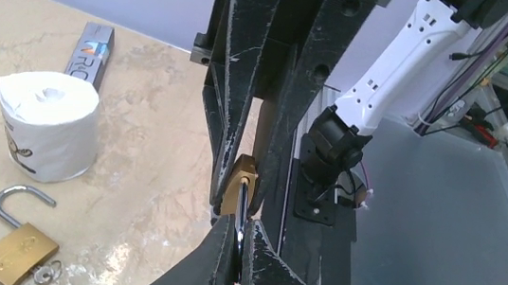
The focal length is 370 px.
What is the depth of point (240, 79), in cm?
17.2
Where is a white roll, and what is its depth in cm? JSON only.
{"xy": [49, 108], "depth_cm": 44.0}
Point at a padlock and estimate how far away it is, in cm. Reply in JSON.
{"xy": [11, 259], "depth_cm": 41.3}
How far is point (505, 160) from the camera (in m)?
0.909
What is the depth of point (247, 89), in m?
0.174
